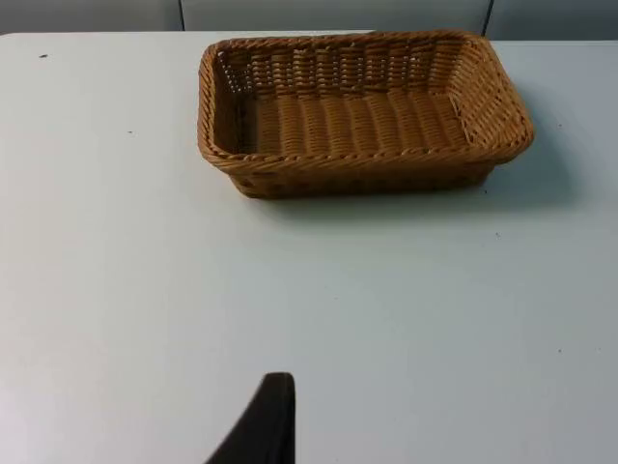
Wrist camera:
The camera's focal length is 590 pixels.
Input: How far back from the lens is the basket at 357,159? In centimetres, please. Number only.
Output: 49.5
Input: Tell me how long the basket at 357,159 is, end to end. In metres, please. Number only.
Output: 0.297
